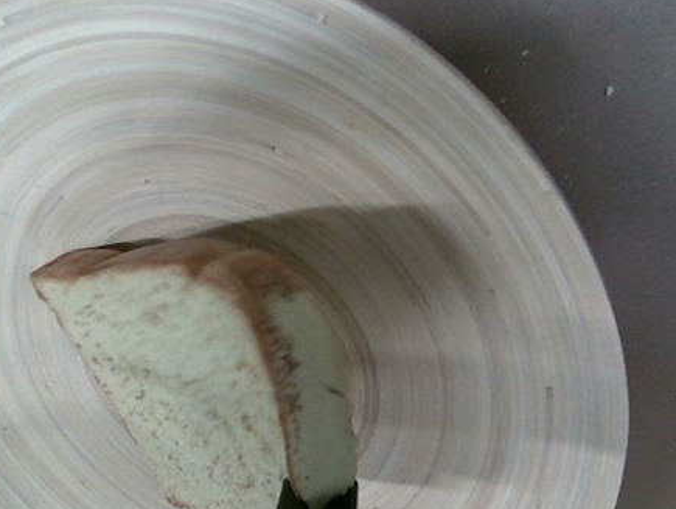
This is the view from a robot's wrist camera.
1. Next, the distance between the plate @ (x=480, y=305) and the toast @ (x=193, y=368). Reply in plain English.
As the crow flies, the plate @ (x=480, y=305) to the toast @ (x=193, y=368) is 3.4 in.
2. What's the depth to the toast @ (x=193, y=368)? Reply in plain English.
From the viewpoint of this photo, the toast @ (x=193, y=368) is 6.3 in away.
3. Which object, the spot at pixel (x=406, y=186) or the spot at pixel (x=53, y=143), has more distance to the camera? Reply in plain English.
When the spot at pixel (x=406, y=186) and the spot at pixel (x=53, y=143) are compared by camera distance, the farther is the spot at pixel (x=53, y=143).
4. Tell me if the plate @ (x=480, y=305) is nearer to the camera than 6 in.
no
